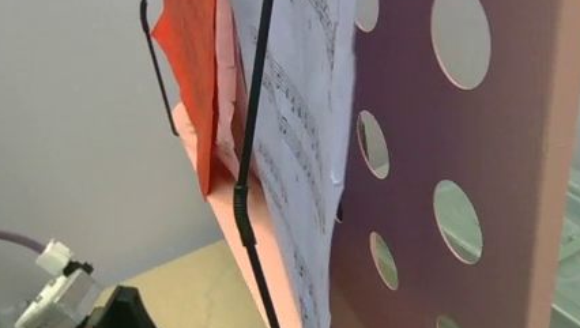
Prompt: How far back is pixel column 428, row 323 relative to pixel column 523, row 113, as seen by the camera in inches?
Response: 2.4 inches.

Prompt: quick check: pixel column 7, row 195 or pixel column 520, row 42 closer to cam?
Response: Pixel column 520, row 42.

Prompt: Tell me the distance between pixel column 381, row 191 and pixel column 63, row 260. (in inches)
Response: 13.3 inches.

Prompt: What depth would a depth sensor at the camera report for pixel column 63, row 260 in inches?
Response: 17.2 inches.

